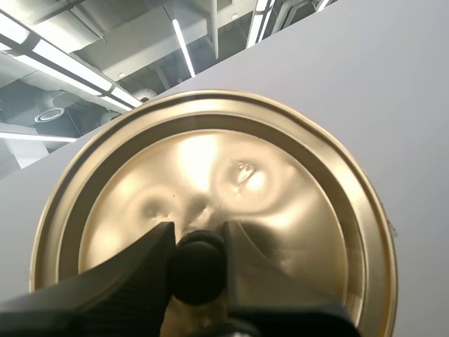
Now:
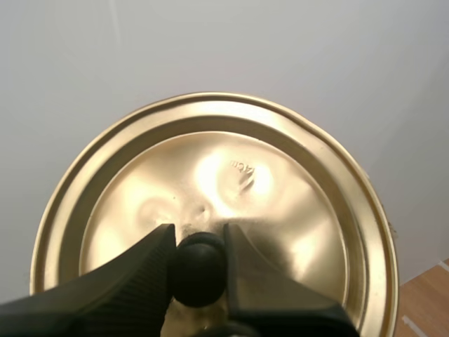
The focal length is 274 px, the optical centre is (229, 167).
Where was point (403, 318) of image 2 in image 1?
out of view
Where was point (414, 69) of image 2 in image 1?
out of view
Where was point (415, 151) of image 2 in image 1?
out of view
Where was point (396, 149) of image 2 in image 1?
out of view
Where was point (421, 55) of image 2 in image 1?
out of view
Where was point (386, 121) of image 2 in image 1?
out of view
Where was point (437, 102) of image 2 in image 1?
out of view
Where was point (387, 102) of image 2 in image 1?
out of view
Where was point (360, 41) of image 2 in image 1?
out of view
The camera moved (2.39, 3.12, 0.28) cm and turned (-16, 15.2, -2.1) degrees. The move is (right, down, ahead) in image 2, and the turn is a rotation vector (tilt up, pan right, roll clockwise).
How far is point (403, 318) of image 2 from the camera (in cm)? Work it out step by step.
Same point in image 1: out of view, so can't triangulate
Estimated depth ≈ 57.5 cm
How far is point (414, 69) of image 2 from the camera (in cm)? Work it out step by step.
Same point in image 1: out of view, so can't triangulate
Estimated depth ≈ 44.5 cm
